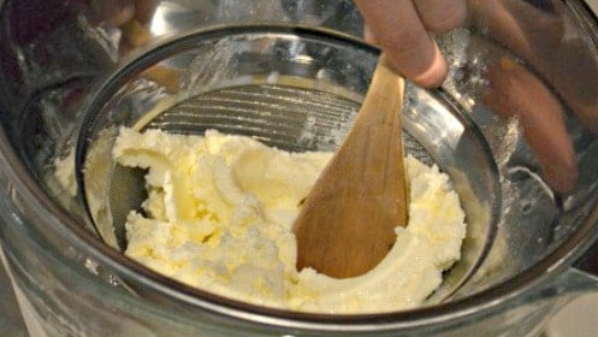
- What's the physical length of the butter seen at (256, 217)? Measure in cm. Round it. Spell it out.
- twelve centimetres
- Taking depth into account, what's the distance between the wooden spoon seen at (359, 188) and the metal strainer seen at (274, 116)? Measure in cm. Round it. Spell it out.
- seven centimetres
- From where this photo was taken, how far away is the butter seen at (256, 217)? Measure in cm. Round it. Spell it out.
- fifty-one centimetres
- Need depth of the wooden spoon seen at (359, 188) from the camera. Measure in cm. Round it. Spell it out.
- fifty-two centimetres
